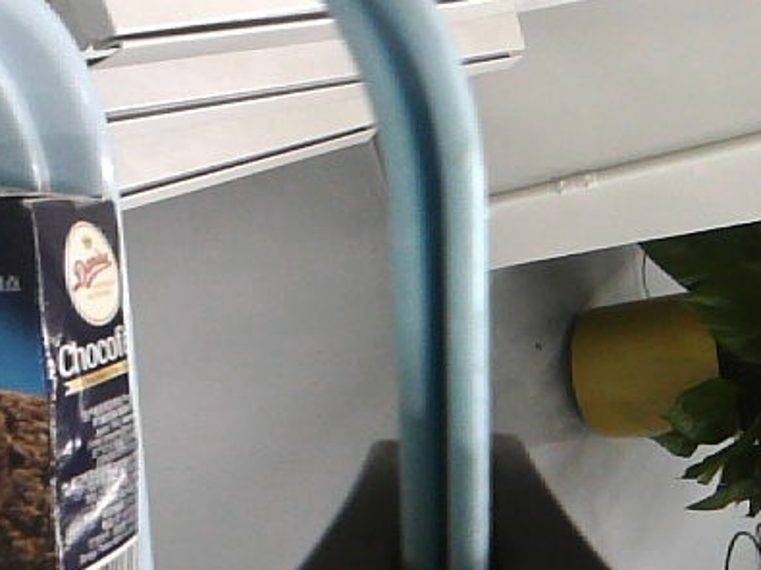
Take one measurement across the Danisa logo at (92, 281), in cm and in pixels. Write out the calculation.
Physical size ≈ 2.3 cm
Edge pixels: (92, 224), (92, 324)
Size in pixels = 324 - 224 = 100 px
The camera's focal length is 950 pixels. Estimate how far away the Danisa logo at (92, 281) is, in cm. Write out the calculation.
Distance from the camera = focal length * physical size / size in pixels = 950 * 2.3 / 100 = 21.9 cm
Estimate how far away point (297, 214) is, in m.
1.354
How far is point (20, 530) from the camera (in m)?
0.207
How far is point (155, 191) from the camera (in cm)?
100.6
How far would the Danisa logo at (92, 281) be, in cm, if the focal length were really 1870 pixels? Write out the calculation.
Distance from the camera = focal length * physical size / size in pixels = 1870 * 2.3 / 100 = 43.0 cm
